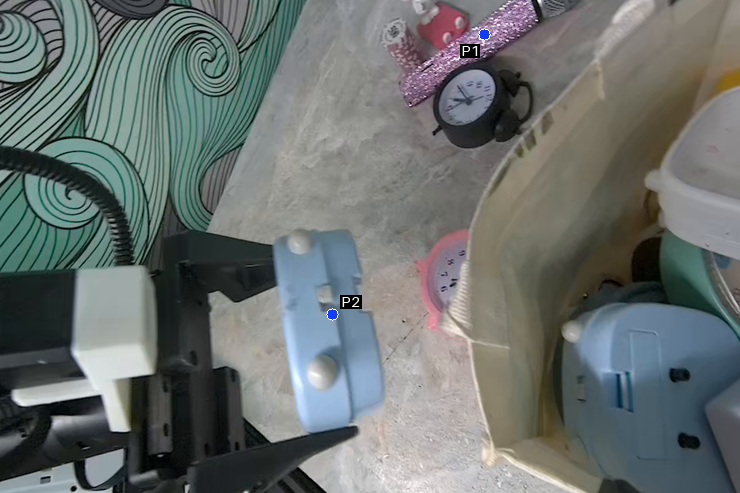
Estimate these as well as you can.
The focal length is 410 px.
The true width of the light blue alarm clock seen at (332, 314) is 40 millimetres.
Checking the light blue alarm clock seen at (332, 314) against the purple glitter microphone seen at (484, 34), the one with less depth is the light blue alarm clock.
